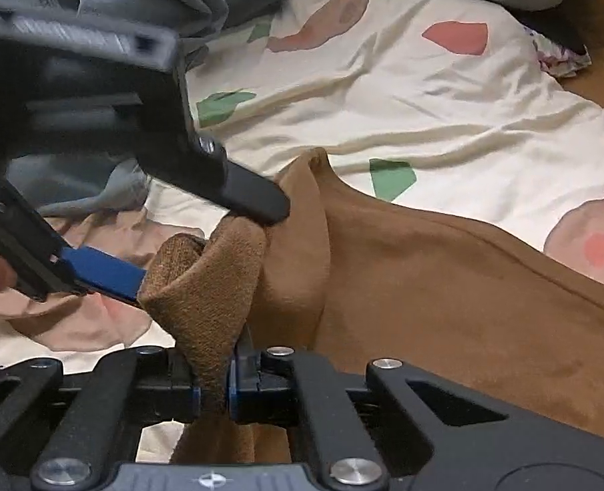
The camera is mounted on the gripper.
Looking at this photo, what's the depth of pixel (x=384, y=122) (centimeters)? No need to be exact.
Roughly 49cm

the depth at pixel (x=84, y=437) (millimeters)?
Roughly 62mm

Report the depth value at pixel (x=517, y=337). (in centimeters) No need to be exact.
Roughly 31cm

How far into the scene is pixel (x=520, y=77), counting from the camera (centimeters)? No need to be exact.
Roughly 51cm

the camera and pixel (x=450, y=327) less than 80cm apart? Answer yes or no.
Yes

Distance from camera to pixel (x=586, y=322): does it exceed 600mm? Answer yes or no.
No

